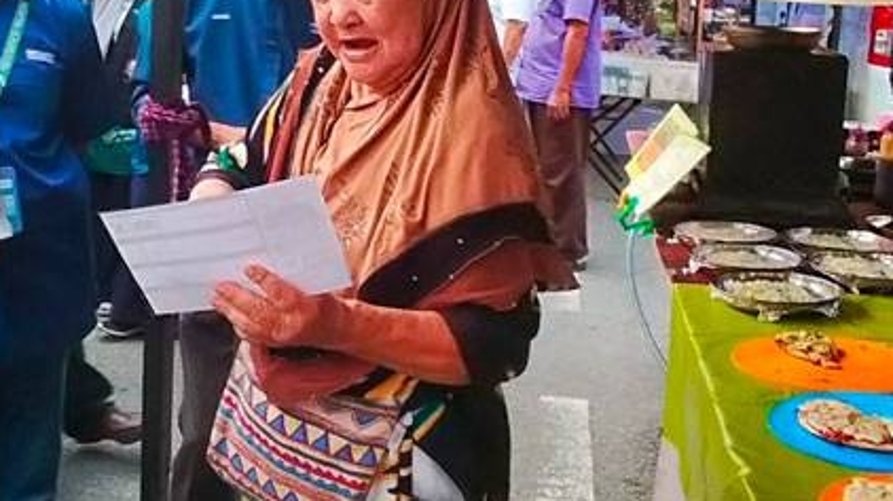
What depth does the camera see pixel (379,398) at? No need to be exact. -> 1.4 meters.
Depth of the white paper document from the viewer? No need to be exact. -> 1.3 meters.
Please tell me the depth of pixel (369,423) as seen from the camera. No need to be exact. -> 1.4 meters.
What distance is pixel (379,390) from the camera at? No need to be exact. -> 1.4 meters.
